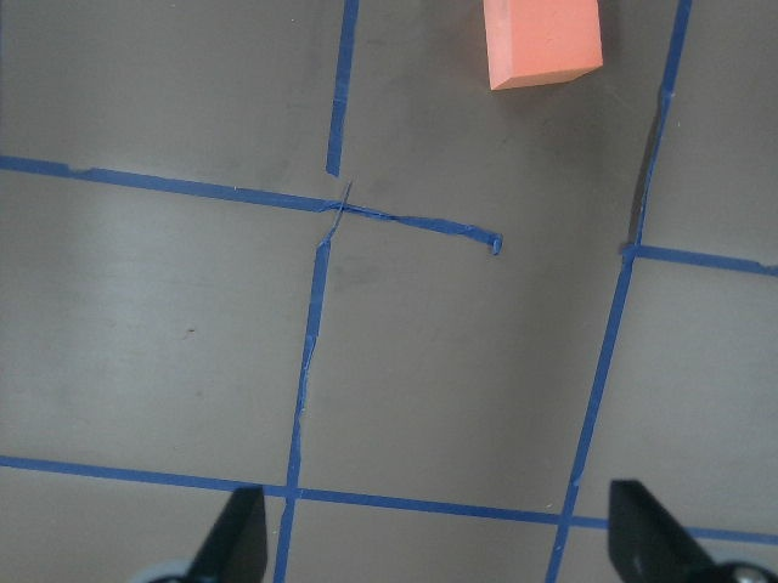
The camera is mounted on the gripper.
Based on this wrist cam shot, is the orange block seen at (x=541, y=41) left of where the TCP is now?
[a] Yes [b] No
b
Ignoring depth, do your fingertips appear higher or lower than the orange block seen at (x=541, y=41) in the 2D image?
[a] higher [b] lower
b
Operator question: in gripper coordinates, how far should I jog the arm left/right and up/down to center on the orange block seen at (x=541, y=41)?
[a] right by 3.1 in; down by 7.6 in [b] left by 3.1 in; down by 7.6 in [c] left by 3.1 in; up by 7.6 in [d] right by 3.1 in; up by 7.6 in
d
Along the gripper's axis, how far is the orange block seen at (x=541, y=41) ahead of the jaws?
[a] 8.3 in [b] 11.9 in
a
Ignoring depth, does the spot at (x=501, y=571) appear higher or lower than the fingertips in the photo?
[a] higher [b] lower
b
